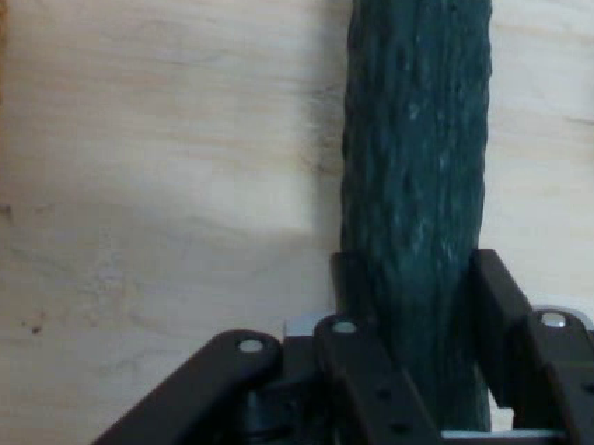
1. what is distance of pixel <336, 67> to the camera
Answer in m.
0.233
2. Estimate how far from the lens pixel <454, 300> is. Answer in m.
0.182
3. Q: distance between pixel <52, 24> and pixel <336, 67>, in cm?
7.8
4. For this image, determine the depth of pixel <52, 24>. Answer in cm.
22.7
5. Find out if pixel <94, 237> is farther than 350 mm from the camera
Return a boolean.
false
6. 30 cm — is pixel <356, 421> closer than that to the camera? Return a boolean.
true
